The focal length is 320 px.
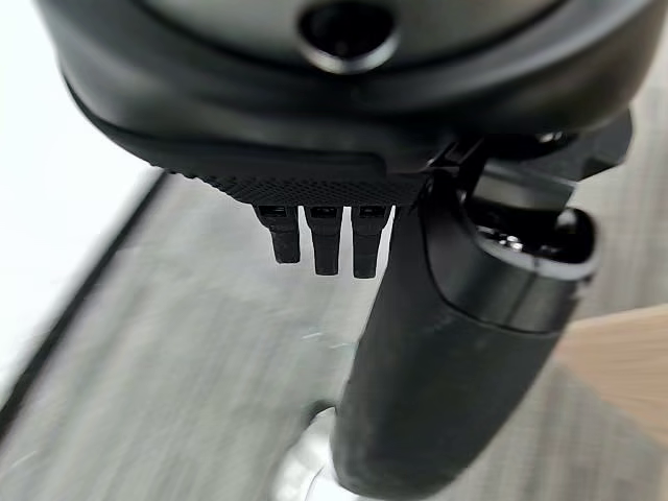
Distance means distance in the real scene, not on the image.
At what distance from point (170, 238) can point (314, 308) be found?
0.297 m

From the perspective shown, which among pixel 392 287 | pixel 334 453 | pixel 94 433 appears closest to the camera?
pixel 392 287

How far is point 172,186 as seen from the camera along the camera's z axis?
2.011 ft

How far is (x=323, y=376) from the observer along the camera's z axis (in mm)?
572

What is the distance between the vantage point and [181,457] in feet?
1.684

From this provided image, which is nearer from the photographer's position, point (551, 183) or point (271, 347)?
point (551, 183)

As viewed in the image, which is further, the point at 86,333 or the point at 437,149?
the point at 86,333

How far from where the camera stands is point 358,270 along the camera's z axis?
18.3 centimetres

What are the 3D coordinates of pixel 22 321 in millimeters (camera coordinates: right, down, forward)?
(-537, 97, 514)

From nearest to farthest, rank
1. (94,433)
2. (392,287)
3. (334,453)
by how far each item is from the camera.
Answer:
(392,287) < (334,453) < (94,433)

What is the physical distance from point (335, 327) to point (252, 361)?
15.9 cm

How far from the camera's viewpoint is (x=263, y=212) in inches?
4.96

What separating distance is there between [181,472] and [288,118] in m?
0.638

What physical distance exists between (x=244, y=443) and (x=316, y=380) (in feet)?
0.497

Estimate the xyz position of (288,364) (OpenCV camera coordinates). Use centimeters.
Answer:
(-11.0, 18.3, 56.8)

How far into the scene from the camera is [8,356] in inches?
19.90

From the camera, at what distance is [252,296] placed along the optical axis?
1.922 feet

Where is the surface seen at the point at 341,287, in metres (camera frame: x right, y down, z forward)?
(-0.016, 0.048, 0.614)

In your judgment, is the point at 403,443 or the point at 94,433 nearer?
the point at 403,443

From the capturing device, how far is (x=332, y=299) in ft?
1.989

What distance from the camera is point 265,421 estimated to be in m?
0.543

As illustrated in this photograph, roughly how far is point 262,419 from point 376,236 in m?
0.516

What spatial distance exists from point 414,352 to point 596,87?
5.3cm
